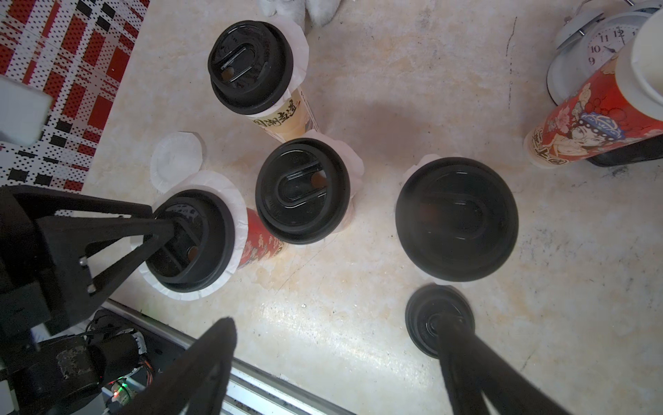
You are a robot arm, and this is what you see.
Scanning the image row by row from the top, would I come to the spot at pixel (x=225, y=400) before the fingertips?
No.
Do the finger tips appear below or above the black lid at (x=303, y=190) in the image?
In the image, the finger tips are below the black lid at (x=303, y=190).
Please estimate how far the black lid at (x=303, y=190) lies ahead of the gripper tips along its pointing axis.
Something like 0.120 m.
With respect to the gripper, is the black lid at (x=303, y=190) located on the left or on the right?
Left, that's it.
